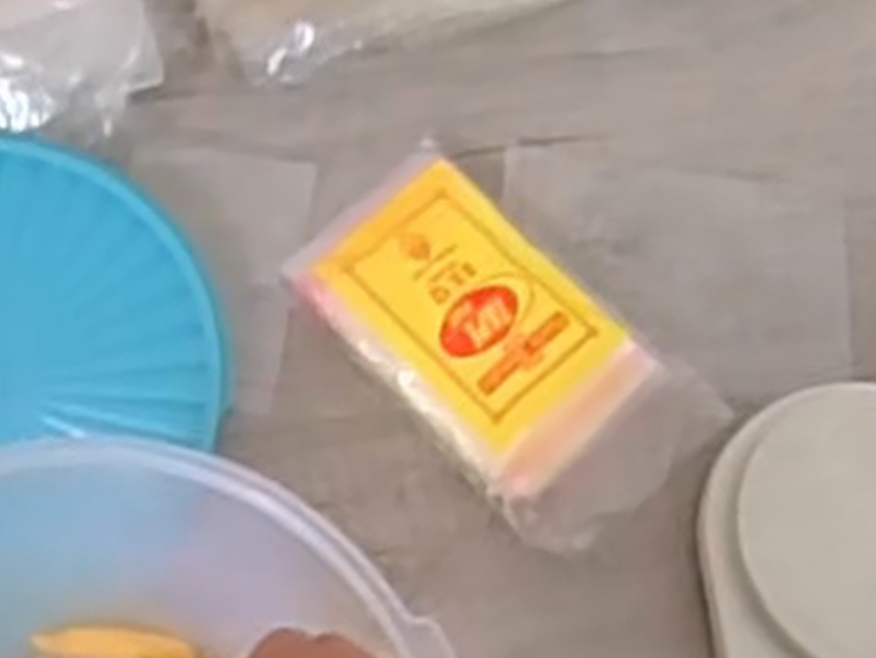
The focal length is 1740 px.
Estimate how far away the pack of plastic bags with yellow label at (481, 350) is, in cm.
70.7
